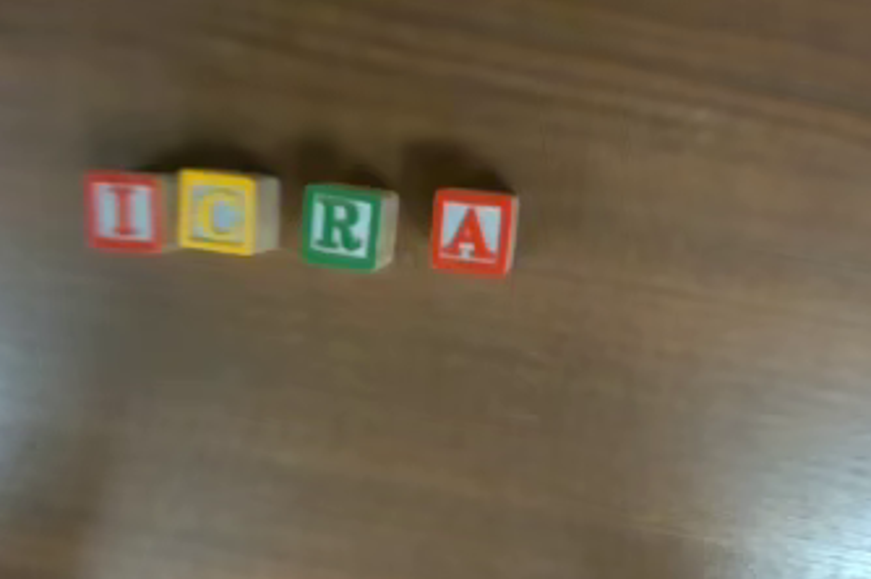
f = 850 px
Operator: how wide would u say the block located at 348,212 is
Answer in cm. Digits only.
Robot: 3.5
